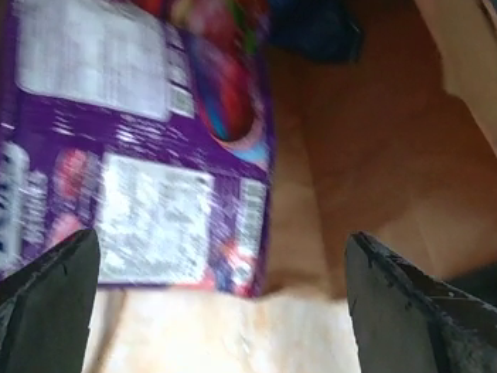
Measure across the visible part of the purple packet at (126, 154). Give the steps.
Real size ~ 11.7 cm
Edges: (115, 285), (139, 10)
Size in the image = sqrt((139 - 115)**2 + (285 - 10)**2) = 276 px
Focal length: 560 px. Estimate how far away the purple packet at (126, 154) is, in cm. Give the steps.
Distance = focal length * real size / size in the image = 560 * 11.7 / 276 = 23.7 cm
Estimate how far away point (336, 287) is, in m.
0.300
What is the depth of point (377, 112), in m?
0.346
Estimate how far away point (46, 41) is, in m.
0.204
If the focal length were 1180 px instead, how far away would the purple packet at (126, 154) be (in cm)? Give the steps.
Distance = focal length * real size / size in the image = 1180 * 11.7 / 276 = 50.0 cm
